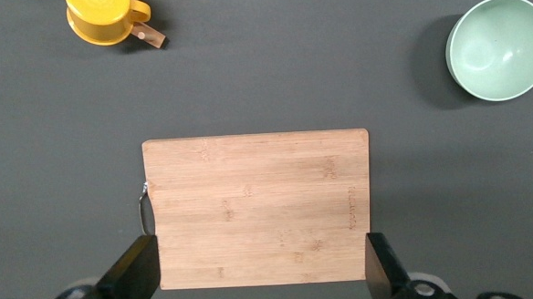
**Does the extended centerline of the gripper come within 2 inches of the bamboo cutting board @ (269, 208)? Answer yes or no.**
No.

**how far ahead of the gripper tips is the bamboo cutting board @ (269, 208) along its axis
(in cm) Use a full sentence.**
The remaining forward travel before the fingers are even with the bamboo cutting board @ (269, 208) is 36.2 centimetres.

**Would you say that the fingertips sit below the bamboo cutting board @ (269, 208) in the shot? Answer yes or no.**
Yes.

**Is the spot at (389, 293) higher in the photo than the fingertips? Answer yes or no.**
No.

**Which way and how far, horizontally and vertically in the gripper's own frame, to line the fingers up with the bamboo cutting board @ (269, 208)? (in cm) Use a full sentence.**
The sideways and vertical offset from the gripper's axis to the bamboo cutting board @ (269, 208) is 1.5 centimetres left and 9.8 centimetres down.

